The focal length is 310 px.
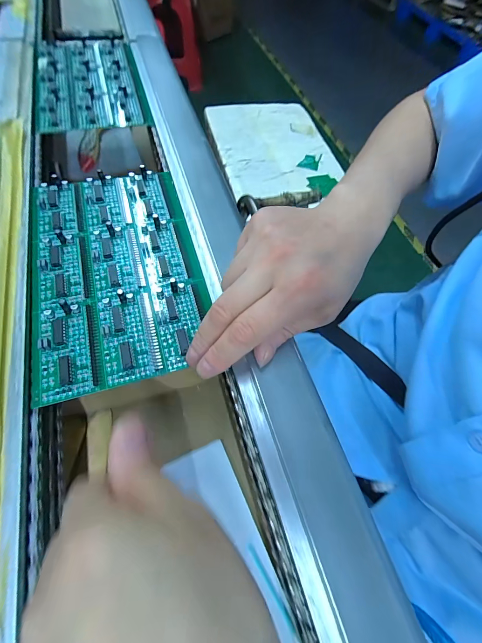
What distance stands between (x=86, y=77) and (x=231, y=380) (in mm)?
428

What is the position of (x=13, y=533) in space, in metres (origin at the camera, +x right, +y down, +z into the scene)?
(-0.115, 0.107, 0.155)

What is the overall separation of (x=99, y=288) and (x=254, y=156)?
0.657 meters

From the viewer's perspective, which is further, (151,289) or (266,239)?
(151,289)

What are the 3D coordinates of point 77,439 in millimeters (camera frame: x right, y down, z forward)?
(-141, 102, 263)

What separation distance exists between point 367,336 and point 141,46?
50.0cm

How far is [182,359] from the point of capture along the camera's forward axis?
207 mm

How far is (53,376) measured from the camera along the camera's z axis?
19.5 cm

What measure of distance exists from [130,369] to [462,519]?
221 millimetres

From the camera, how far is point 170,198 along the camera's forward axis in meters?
0.287

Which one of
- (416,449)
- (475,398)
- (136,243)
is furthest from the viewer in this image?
(136,243)

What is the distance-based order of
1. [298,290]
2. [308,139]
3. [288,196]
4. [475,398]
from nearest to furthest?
[298,290] < [475,398] < [288,196] < [308,139]

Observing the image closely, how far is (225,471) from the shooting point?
0.832ft

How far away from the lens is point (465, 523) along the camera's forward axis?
0.178m

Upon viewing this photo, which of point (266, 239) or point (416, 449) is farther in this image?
point (416, 449)

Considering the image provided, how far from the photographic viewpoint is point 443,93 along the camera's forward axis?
0.248m

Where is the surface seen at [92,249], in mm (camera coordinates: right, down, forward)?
(-121, -58, 249)

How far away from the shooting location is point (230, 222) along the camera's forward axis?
26.3cm

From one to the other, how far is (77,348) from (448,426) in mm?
248

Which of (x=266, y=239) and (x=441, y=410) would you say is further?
(x=441, y=410)

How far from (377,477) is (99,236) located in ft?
0.999

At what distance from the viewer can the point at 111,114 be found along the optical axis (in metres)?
0.349

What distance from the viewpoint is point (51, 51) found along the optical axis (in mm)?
403
